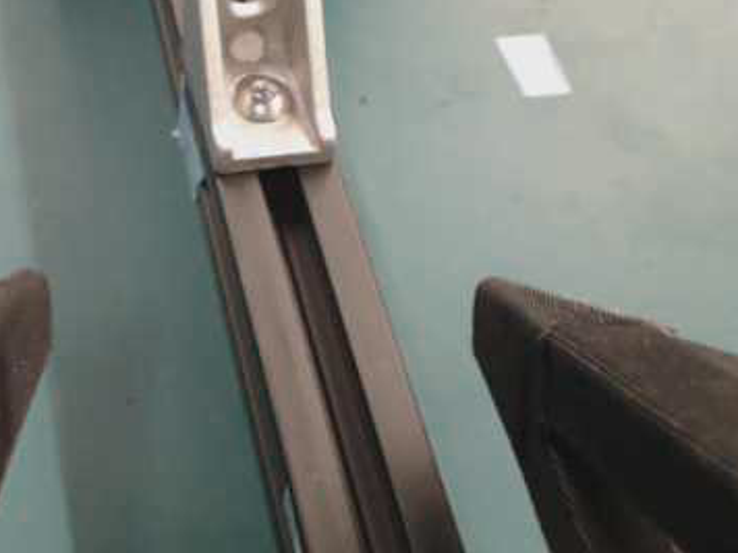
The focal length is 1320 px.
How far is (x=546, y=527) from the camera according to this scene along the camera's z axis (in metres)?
0.152

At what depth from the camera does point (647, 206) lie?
25.7 cm

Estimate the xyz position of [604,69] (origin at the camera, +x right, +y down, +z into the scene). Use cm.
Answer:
(4.9, -4.3, 27.9)

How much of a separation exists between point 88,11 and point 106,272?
0.069m

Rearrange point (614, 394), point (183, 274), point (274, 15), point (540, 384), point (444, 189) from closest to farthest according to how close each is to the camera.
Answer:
1. point (614, 394)
2. point (540, 384)
3. point (274, 15)
4. point (183, 274)
5. point (444, 189)

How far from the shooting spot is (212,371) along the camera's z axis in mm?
218

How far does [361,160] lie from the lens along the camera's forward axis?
0.254 m

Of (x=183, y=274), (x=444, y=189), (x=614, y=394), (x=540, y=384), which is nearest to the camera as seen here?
(x=614, y=394)

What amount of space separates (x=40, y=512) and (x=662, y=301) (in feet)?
0.380

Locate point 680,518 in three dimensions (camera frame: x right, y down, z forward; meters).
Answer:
(0.027, 0.021, 0.119)

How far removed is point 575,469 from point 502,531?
6.7 centimetres

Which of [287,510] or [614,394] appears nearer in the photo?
[614,394]

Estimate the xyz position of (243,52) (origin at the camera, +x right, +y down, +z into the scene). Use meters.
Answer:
(-0.020, -0.035, 0.205)

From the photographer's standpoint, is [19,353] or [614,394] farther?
[19,353]

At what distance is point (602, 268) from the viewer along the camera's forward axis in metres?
0.245

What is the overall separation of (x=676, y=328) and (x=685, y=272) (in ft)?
0.044

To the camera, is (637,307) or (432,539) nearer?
(432,539)

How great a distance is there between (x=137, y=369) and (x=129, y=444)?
14 mm

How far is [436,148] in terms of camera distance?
0.259m

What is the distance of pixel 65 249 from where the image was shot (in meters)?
0.230

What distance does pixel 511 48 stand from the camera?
0.919 feet

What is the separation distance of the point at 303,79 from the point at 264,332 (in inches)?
1.74

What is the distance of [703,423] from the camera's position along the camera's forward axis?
0.111 meters
